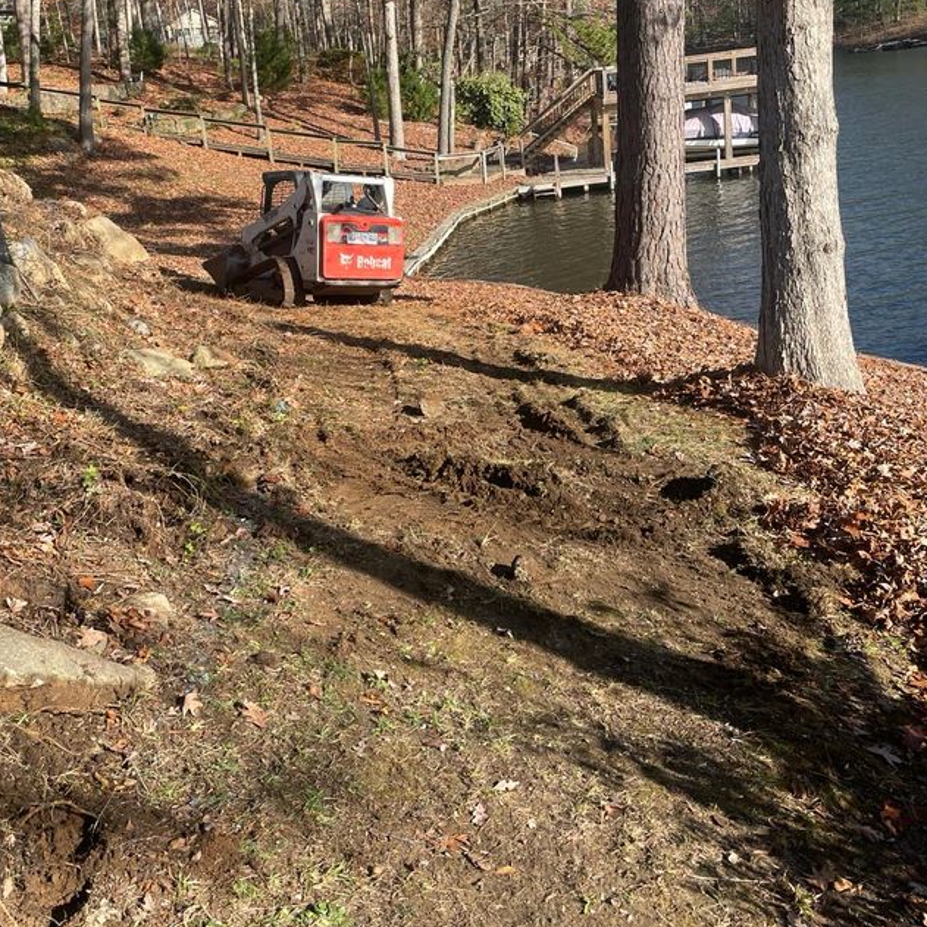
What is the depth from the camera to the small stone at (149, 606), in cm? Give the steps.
Edge pixels: (125, 600), (175, 617)
Real size across the line of sight ≈ 25.8 cm
Size in pixels = sqrt((175 - 125)^2 + (617 - 600)^2) = 53 px
Focal length ≈ 970 px
Distance from the camera = focal length * real size / size in pixels = 970 * 25.8 / 53 = 472.2 cm
